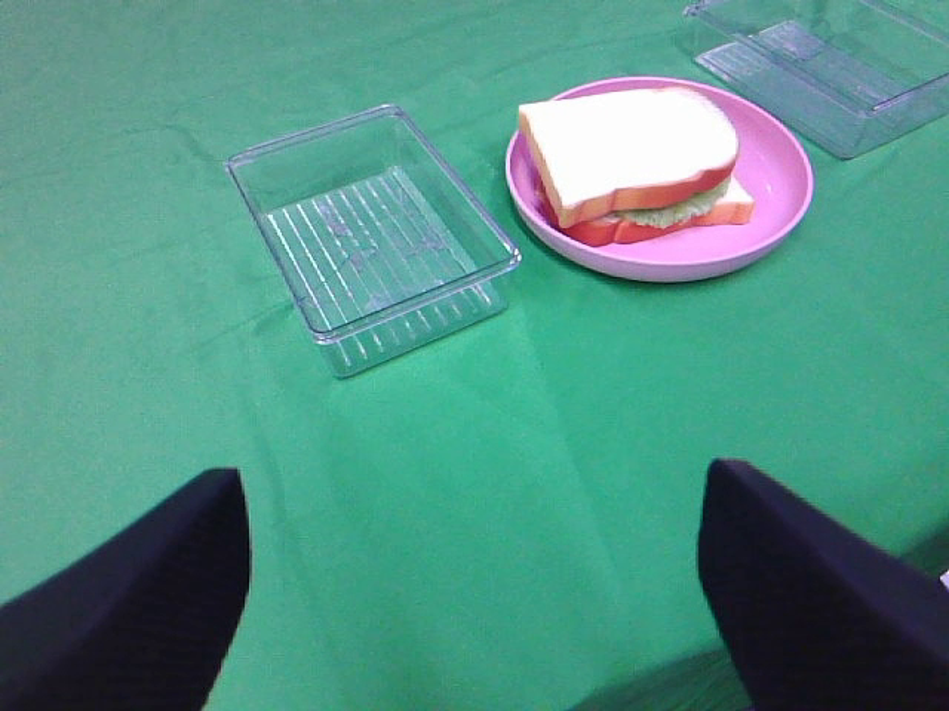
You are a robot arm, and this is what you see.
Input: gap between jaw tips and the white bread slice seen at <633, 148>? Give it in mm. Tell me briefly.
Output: About 413 millimetres.
